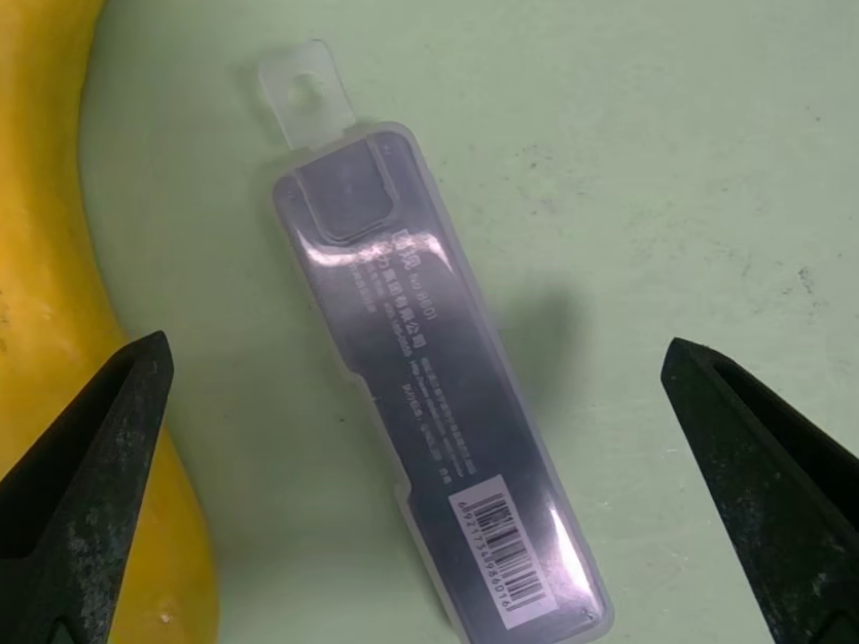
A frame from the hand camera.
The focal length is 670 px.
The vector from the barcode at pixel column 504, row 551 to the yellow banana at pixel column 6, row 310 has a length of 11.6 cm.
The true width of the barcode is 1.2 cm.
Comparing how far the barcode and the yellow banana are from the camera, the farther is the barcode.
The true length of the barcode, not its pixel size, is 3.3 cm.
